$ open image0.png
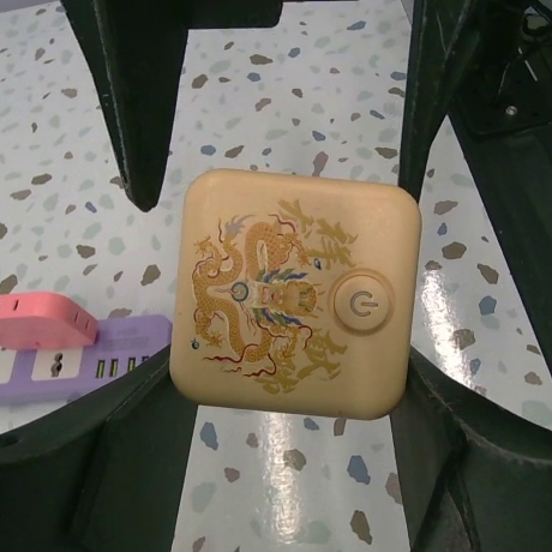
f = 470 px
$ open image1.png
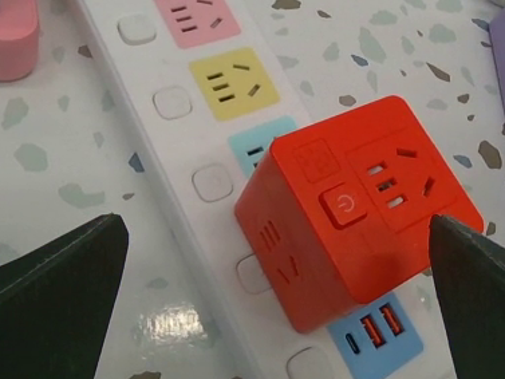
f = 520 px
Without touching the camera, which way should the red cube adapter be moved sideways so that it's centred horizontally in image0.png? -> right
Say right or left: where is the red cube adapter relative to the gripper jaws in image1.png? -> right
